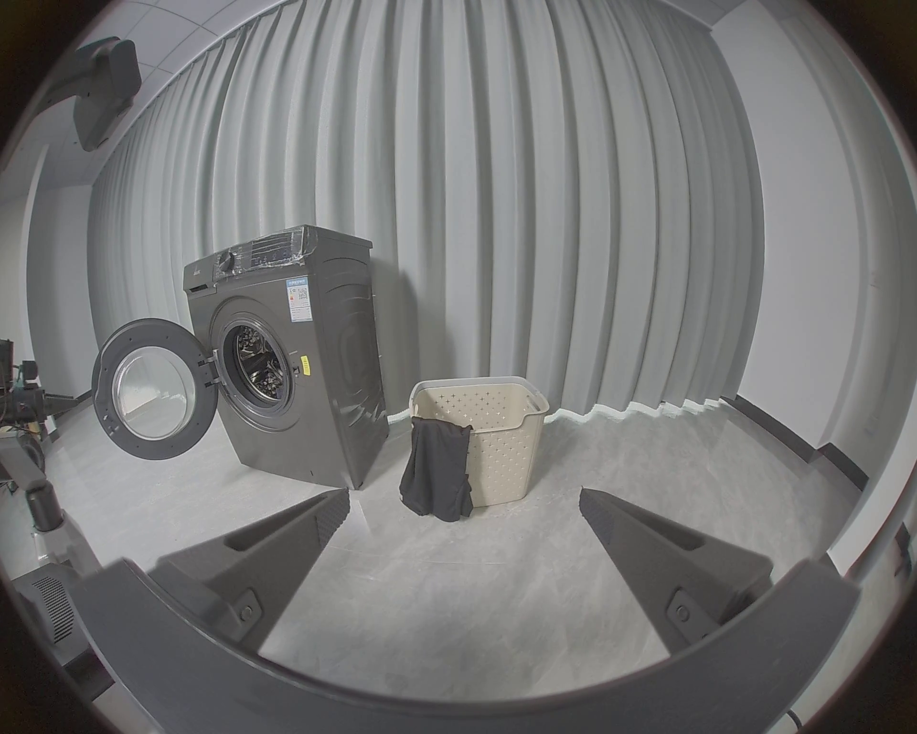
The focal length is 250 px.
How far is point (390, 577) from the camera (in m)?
0.51
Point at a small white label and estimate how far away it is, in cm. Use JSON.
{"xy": [297, 286], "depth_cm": 53.7}
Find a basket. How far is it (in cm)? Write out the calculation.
Position in the image: (504, 411)
Edge pixels: (477, 378), (484, 505)
Size in pixels = √((484 − 477)² + (505 − 378)²) = 127 px
Actual size ≈ 42.6 cm
Distance = focal length × actual size ÷ size in pixels = 250 × 42.6 ÷ 127 = 83.9 cm
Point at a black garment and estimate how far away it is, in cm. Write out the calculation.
Position in the image: (434, 482)
Edge pixels: (407, 464), (466, 474)
Size in pixels = √((466 − 407)² + (474 − 464)²) = 60 px
Actual size ≈ 15.7 cm
Distance = focal length × actual size ÷ size in pixels = 250 × 15.7 ÷ 60 = 65.4 cm
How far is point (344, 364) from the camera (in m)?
0.72
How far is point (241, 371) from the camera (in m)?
0.72
